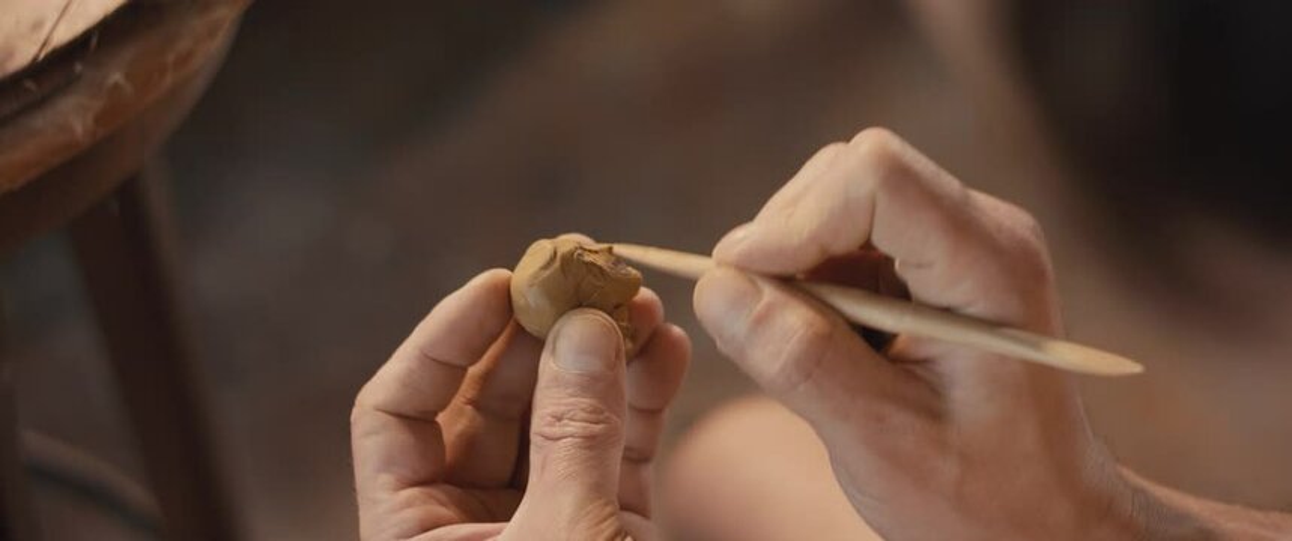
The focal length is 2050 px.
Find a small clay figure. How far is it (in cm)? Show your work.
Position in the image: (572, 284)
Edges: (512, 283), (639, 286)
Apparent size = sqrt((639 - 512)**2 + (286 - 283)**2) = 127 px
Real size ~ 3.4 cm
Distance from the camera = focal length * real size / apparent size = 2050 * 3.4 / 127 = 54.9 cm
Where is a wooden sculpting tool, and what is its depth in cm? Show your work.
Position in the image: (912, 316)
Edges: (614, 248), (1142, 370)
Apparent size = sqrt((1142 - 614)**2 + (370 - 248)**2) = 542 px
Real size ~ 13.0 cm
Distance from the camera = focal length * real size / apparent size = 2050 * 13.0 / 542 = 49.2 cm
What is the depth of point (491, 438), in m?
0.61
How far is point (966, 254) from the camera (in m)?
0.50
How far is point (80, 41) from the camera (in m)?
0.52
